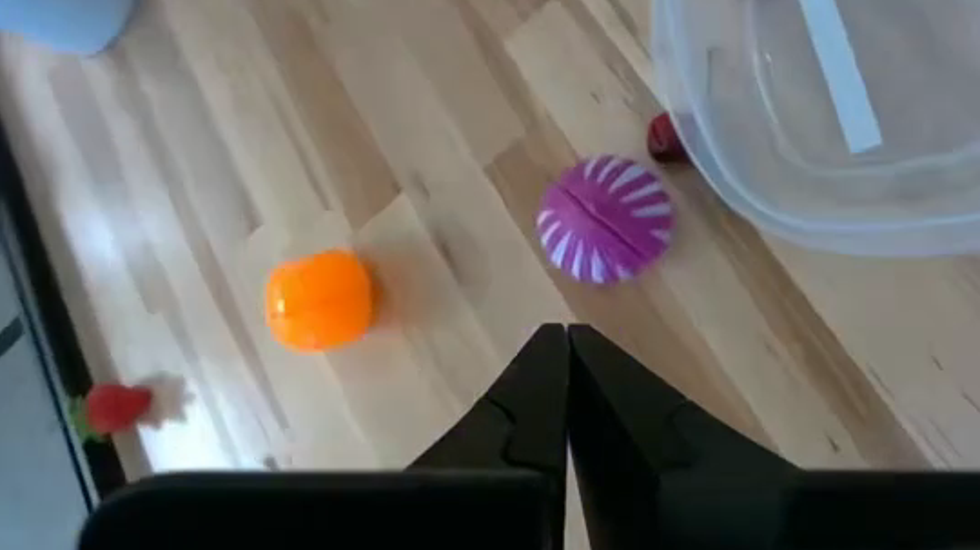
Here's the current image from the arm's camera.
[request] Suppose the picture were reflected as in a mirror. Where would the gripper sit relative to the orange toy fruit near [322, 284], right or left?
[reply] left
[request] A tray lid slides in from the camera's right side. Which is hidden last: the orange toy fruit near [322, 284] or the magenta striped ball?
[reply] the orange toy fruit
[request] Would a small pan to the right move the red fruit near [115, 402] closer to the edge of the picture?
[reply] yes
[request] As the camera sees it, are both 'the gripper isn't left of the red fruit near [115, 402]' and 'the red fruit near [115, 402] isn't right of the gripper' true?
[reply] yes
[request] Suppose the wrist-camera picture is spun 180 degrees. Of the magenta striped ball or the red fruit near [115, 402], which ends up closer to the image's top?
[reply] the red fruit
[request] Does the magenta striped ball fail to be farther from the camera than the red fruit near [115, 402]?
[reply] yes
